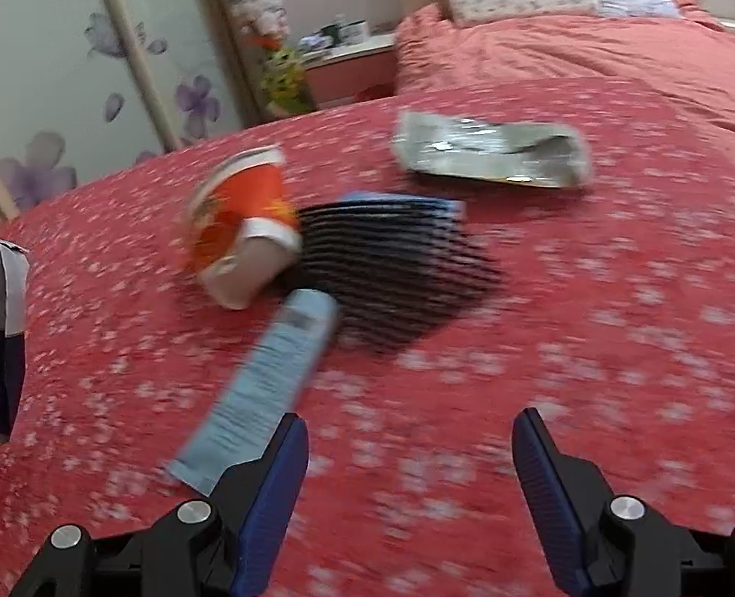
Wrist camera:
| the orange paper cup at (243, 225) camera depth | 218 millimeters |
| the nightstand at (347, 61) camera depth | 1703 millimeters |
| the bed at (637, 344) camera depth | 163 millimeters |
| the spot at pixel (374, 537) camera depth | 139 millimeters |
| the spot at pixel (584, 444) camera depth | 142 millimeters |
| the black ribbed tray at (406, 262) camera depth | 212 millimeters |
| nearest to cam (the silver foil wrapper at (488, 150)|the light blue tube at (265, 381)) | the light blue tube |
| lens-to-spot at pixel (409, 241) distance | 216 millimeters |
